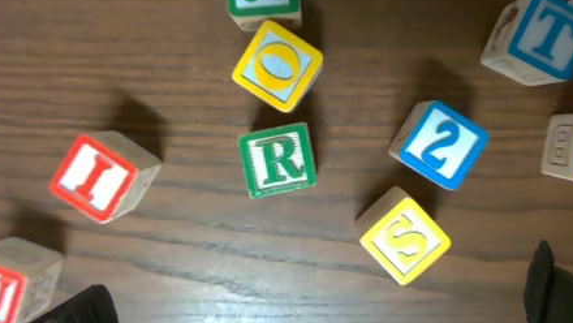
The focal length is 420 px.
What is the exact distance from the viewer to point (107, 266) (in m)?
0.226

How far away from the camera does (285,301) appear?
22.2cm

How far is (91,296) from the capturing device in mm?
90

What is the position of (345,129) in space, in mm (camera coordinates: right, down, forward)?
(30, -16, 211)

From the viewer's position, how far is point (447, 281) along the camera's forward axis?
21.5cm

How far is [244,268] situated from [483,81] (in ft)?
0.507

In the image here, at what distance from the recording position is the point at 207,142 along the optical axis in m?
0.216

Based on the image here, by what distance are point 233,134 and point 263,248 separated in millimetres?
60

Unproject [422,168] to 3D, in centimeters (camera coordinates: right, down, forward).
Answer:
(5.9, 0.3, 17.9)

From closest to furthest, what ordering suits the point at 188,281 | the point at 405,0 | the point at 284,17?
the point at 284,17, the point at 405,0, the point at 188,281

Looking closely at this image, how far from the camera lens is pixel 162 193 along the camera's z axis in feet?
0.722

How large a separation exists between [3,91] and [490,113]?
245 millimetres

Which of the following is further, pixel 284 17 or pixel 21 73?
pixel 21 73

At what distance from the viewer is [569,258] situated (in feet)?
0.689

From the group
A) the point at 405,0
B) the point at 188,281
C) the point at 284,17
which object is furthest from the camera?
the point at 188,281

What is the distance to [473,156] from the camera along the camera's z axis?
6.99 inches

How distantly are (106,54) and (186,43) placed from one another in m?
0.041

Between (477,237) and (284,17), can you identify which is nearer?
(284,17)

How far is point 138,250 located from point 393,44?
167mm

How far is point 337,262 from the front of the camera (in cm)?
21.8

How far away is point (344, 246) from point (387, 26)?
0.113 m

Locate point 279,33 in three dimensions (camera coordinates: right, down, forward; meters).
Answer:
(-0.003, -0.054, 0.177)
